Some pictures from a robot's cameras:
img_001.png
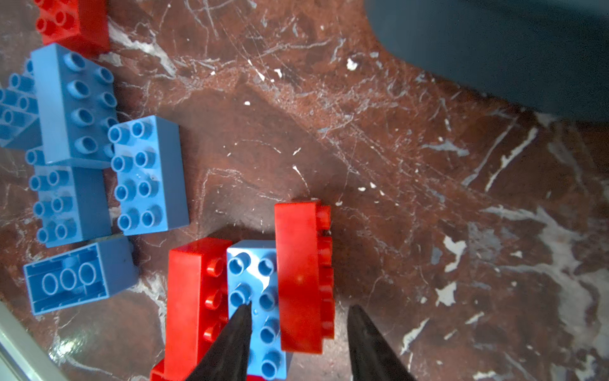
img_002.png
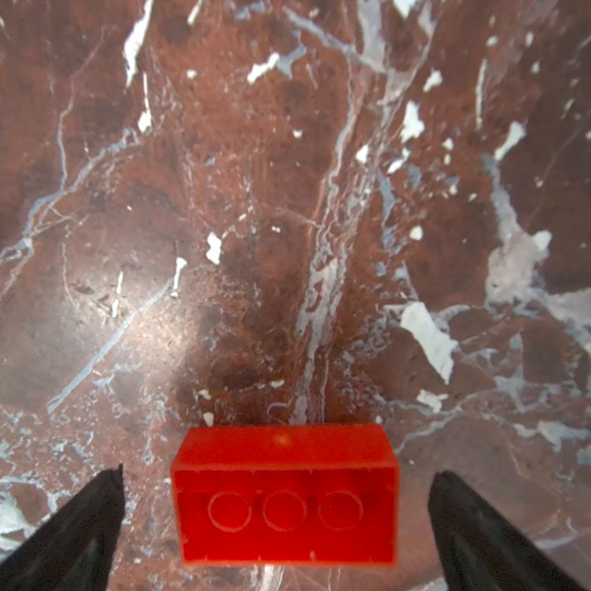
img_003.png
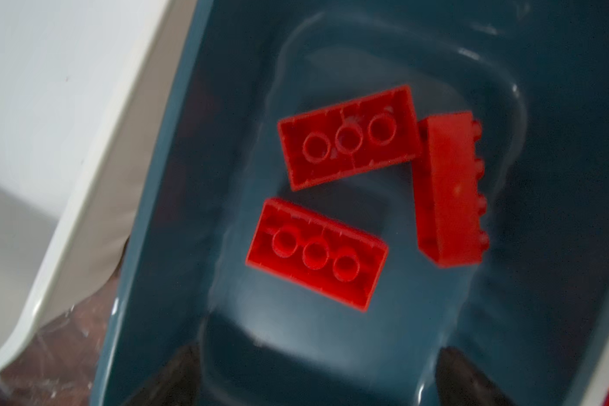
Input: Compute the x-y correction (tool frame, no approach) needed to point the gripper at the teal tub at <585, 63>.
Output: 10.4 centimetres right and 7.8 centimetres up, then it's aligned.
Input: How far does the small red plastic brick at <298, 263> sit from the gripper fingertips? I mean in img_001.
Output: Close to 2.0 centimetres.
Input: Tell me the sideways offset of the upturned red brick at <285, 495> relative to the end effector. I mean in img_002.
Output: Close to 0.5 centimetres right.
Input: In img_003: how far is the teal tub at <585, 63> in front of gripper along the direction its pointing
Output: Approx. 5.7 centimetres.
